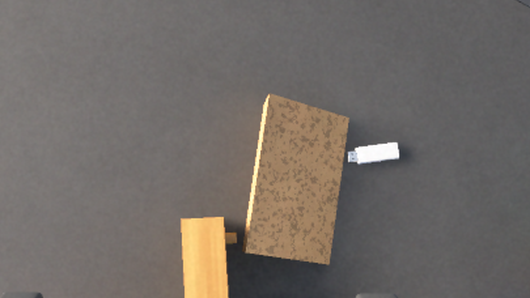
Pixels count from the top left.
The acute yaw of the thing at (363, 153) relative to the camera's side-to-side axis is 8°.
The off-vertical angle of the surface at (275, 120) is 58°.
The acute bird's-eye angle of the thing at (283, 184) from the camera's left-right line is 82°.
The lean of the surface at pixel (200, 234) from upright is 90°.
